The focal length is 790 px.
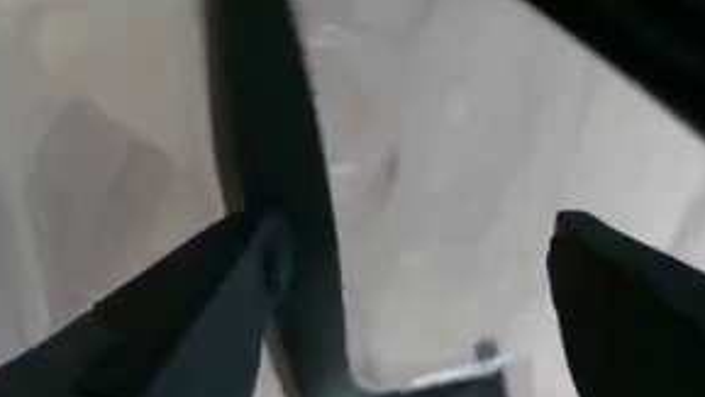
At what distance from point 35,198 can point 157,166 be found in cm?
3.6

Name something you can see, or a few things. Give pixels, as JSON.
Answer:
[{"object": "black handle", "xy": [269, 130]}]

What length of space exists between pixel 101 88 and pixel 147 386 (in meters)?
0.181

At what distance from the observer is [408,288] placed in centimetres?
28.8

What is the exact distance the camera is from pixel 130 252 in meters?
0.241

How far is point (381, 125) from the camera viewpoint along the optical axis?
0.902ft

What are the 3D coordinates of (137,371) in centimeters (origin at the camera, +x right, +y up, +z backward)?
(-1.7, -1.4, -6.6)

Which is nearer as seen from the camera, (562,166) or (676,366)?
(676,366)

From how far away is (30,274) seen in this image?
0.229m

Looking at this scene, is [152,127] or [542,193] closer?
[152,127]

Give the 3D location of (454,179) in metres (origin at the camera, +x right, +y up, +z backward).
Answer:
(0.037, 0.008, -0.289)

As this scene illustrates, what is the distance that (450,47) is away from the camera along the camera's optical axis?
28.2 centimetres

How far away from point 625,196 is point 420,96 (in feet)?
0.336

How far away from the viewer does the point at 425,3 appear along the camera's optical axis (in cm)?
27.5

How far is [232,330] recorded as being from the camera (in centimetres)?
9.2

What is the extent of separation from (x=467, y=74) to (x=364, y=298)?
0.289 feet

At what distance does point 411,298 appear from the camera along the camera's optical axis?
289 millimetres

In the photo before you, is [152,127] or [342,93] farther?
[342,93]
